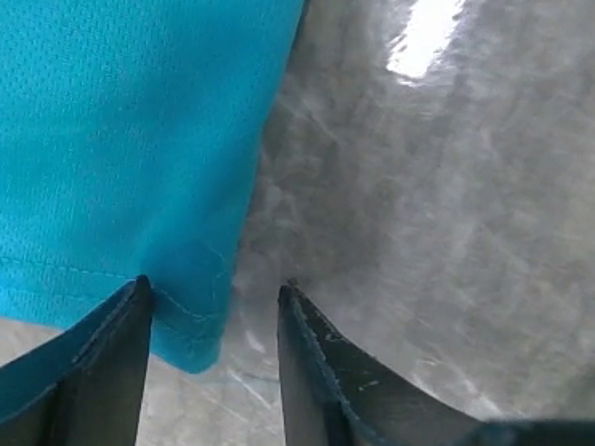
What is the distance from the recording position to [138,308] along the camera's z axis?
128 mm

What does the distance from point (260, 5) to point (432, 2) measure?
0.109ft

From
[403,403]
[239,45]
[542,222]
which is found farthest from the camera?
[542,222]

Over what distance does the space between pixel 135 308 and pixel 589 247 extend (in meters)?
0.10

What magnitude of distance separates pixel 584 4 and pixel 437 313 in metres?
0.07

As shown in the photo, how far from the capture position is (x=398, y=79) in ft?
0.43

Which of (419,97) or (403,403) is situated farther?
(419,97)

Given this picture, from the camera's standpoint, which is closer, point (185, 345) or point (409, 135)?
point (409, 135)

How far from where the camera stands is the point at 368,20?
0.12 m

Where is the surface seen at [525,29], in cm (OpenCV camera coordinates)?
(4.4, -3.8, 12.6)

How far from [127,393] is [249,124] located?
6.0 centimetres

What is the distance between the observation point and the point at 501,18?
0.12 metres

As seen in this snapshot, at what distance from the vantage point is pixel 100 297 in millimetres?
153

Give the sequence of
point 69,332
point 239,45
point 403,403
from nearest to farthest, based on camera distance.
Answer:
point 403,403, point 69,332, point 239,45

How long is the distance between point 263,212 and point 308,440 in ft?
0.22

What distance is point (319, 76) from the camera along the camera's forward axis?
0.428 feet

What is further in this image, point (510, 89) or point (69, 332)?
point (510, 89)

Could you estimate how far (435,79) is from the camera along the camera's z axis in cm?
13.1

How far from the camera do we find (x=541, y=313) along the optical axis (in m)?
0.16

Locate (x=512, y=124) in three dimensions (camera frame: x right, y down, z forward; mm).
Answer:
(44, -21, 135)

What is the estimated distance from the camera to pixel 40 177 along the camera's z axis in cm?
13.8

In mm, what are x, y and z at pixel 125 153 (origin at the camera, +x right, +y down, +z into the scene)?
(-38, -15, 136)

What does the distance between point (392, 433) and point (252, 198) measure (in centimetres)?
8.3
